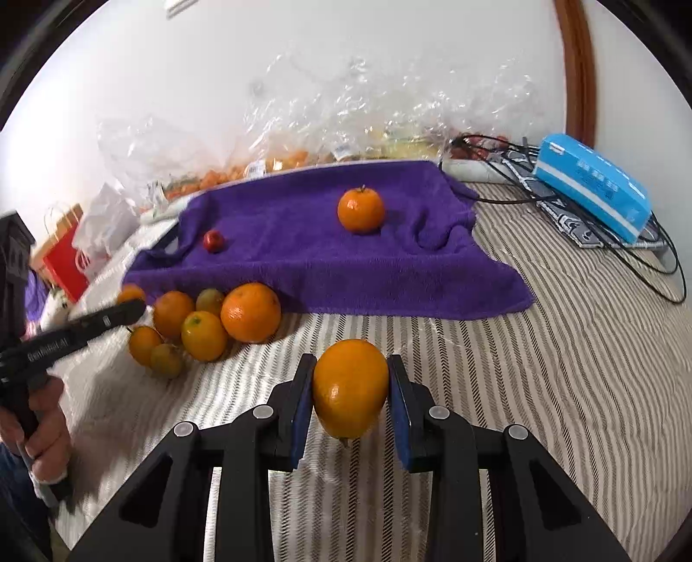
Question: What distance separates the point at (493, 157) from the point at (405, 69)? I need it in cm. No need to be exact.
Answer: 23

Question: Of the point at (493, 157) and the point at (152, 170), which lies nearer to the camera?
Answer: point at (493, 157)

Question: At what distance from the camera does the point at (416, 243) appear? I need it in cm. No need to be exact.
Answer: 21

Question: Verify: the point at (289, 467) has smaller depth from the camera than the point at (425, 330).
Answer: Yes.

